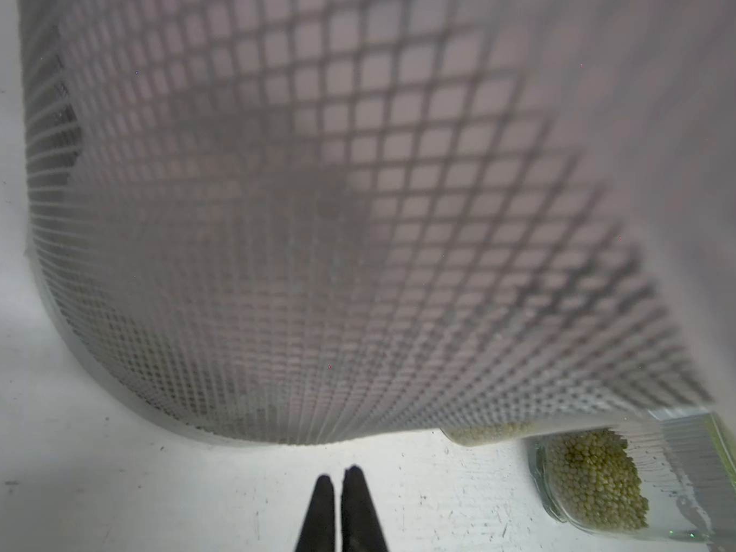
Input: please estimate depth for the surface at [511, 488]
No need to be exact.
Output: ~0.28 m
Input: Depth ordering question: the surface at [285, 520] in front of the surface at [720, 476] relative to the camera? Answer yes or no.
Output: Yes
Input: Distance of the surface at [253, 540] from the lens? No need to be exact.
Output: ~0.14 m
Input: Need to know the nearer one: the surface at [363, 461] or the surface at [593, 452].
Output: The surface at [363, 461]
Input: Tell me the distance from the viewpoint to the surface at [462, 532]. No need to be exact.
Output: ~0.22 m
